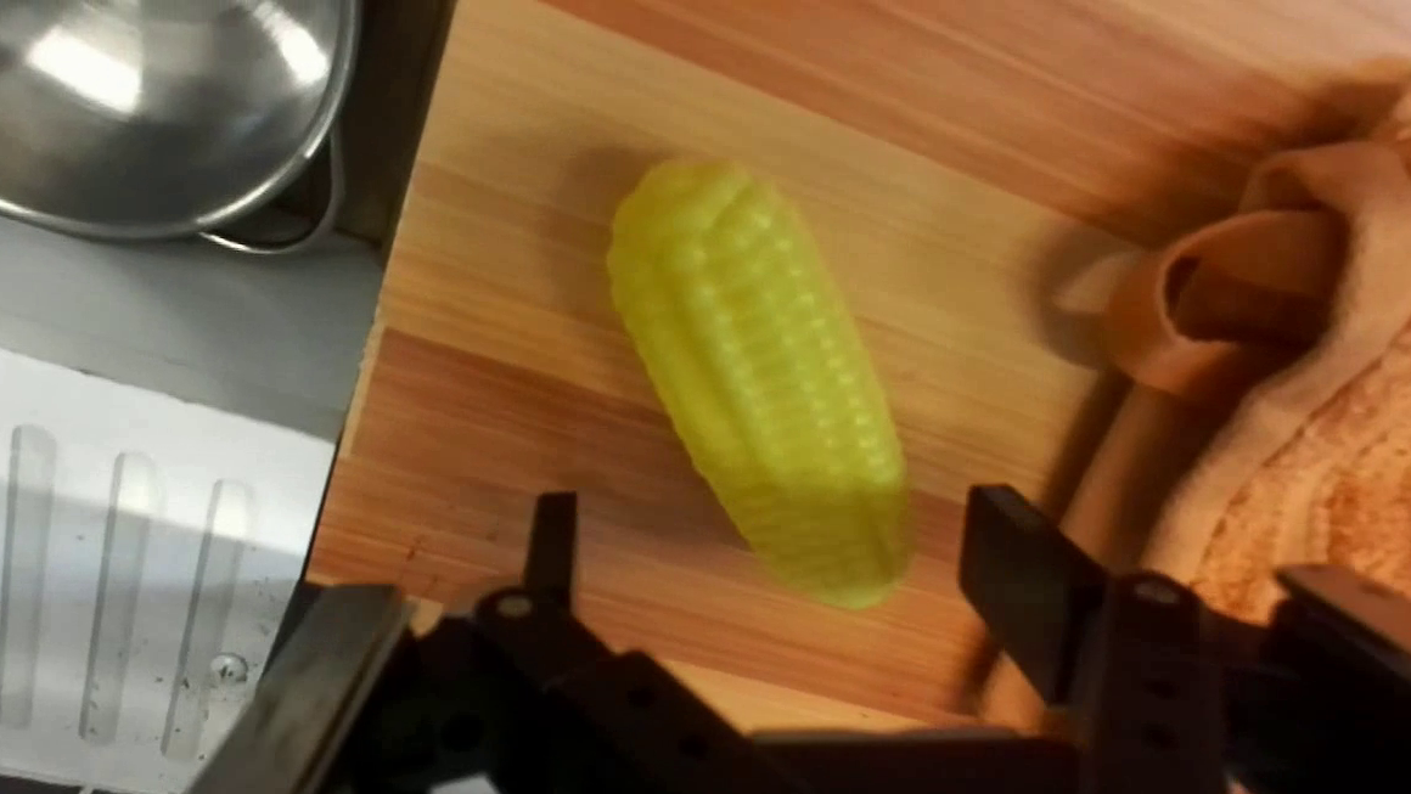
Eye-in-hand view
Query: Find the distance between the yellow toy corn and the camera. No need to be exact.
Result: about 13 cm
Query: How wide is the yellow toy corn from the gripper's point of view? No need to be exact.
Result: about 3 cm
